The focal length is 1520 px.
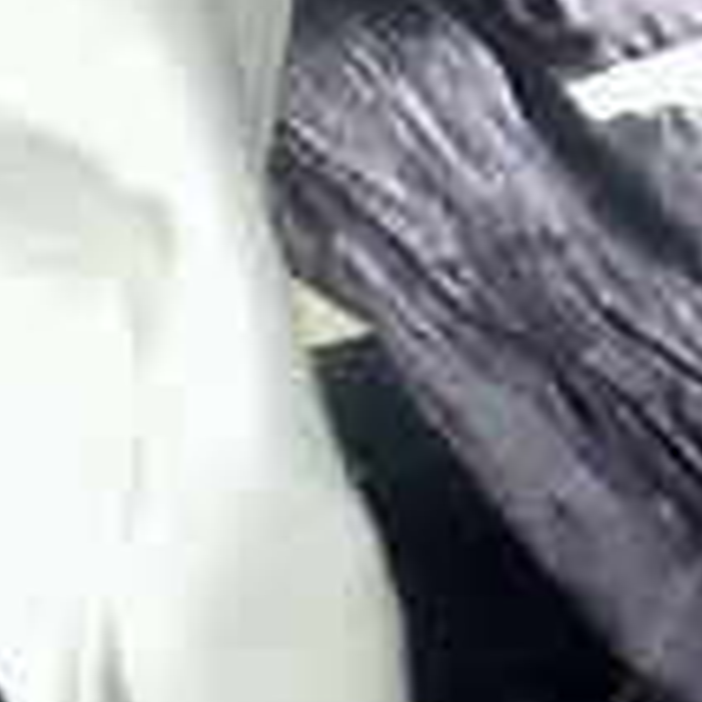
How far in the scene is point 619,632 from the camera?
8.22 inches

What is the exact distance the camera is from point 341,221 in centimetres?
20.6

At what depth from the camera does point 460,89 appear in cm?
19.3

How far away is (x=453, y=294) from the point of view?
203mm

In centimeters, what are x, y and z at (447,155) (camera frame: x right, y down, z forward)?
(1.2, -2.4, 19.7)

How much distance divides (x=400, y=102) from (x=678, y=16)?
0.04 metres

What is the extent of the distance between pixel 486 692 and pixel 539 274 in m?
0.06

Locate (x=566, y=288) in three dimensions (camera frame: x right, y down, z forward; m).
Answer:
(0.027, -0.007, 0.196)

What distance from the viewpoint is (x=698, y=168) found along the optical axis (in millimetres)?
185

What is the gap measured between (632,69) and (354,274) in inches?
1.75

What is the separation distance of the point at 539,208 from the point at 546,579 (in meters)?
0.05

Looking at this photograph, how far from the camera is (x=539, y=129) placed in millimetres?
191

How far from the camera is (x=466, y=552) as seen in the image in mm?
215

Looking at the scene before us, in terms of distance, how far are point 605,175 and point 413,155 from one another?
0.96 inches

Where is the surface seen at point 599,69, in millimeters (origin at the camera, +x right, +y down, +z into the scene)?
(28, -32, 186)

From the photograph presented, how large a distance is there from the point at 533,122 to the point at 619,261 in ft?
0.07

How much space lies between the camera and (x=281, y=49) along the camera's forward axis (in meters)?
0.20

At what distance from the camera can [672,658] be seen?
8.14 inches
